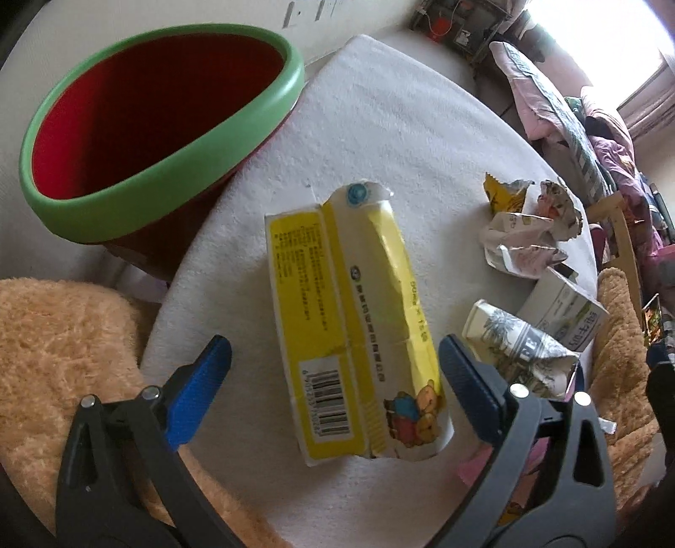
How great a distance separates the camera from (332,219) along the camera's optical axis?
0.101m

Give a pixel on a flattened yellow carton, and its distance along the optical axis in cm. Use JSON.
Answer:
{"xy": [359, 320], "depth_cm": 9.0}

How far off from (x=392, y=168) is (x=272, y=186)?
8.7cm

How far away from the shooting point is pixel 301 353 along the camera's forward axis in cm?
9.5

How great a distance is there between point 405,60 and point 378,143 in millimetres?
199

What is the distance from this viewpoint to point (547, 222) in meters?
0.174

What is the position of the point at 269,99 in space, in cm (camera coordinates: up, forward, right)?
(8.6, 11.1, -3.4)

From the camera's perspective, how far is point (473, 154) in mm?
221

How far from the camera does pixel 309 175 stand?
15.2 centimetres

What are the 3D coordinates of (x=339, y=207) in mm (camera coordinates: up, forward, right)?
(23, 98, 2)

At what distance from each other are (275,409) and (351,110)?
0.214 meters

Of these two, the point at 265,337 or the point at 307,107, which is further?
the point at 307,107

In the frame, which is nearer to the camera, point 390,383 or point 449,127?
point 390,383

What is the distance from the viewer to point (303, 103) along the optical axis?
171 millimetres

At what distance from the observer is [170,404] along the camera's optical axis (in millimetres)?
61

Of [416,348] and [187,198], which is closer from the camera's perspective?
[416,348]

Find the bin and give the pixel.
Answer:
(160,126)

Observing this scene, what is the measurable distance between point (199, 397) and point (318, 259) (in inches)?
2.81

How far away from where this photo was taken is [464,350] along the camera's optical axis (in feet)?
0.294
